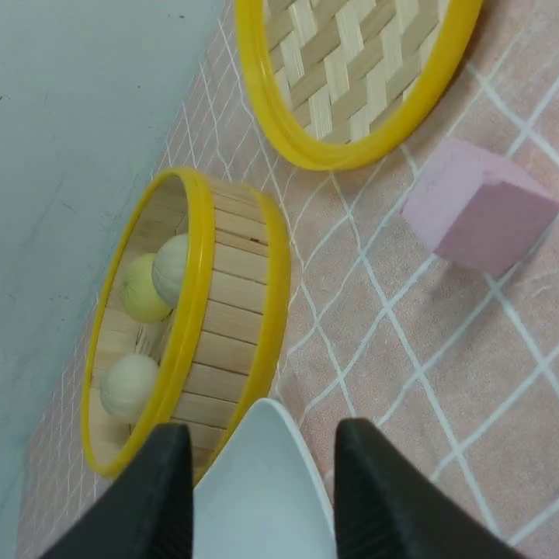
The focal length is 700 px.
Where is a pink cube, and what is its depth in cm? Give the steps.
Location: (480, 210)
Opposite edges: (422, 171), (530, 248)
Apparent span = sqrt((530 - 422)^2 + (248 - 171)^2) = 133 px
Physical span: about 4.8 cm
Distance from the camera = focal length * physical span / apparent span = 700 * 4.8 / 133 = 25.3 cm
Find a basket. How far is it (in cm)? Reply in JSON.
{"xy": [214, 344], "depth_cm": 40.9}
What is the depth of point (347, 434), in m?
0.109
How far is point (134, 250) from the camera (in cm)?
59.1
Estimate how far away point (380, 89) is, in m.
0.375
